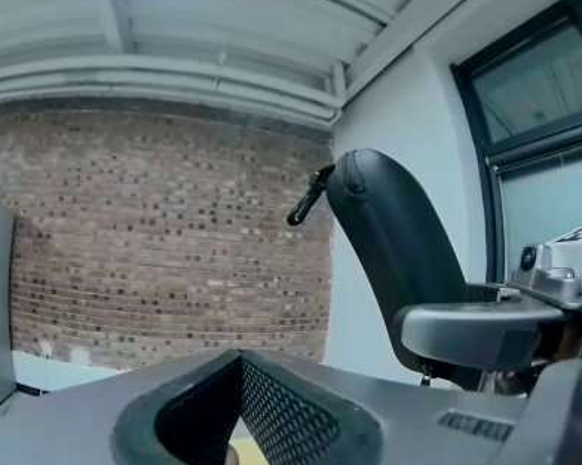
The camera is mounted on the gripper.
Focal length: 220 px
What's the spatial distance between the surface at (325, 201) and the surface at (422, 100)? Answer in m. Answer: about 1.068 m
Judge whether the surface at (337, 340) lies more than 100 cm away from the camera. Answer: yep
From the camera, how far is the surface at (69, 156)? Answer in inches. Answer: about 43.3 in
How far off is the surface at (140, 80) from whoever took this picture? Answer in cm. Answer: about 115.1 cm
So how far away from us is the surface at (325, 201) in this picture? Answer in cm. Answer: about 200.2 cm
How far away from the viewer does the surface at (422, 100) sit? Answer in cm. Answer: about 122.0 cm
